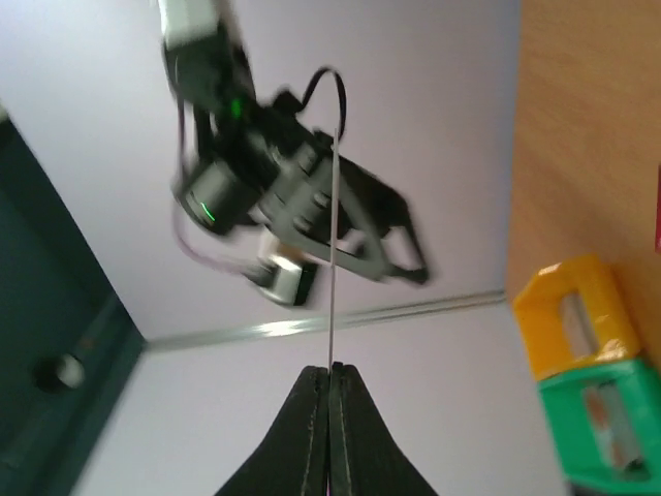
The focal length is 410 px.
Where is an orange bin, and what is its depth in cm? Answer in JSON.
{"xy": [570, 312], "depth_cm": 55.3}
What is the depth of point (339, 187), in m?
0.251
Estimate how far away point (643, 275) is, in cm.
41.3
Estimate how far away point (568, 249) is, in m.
0.569
